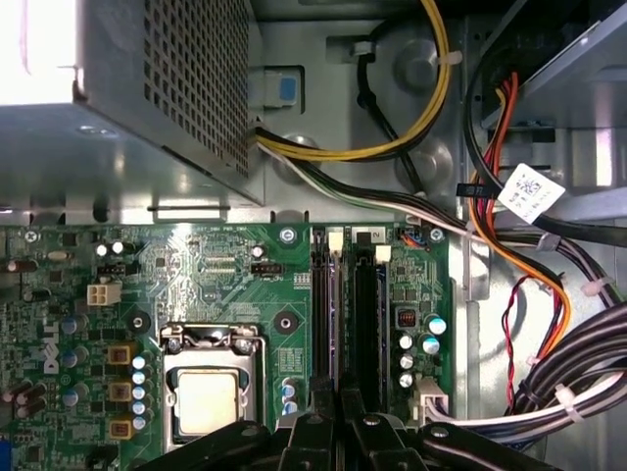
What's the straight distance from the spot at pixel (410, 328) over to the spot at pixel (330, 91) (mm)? 126
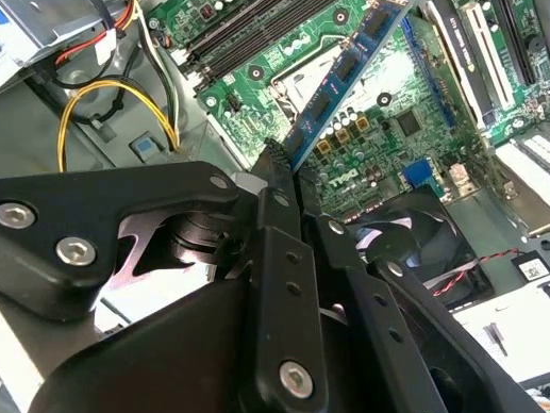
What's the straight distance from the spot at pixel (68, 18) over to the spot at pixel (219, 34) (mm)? 124
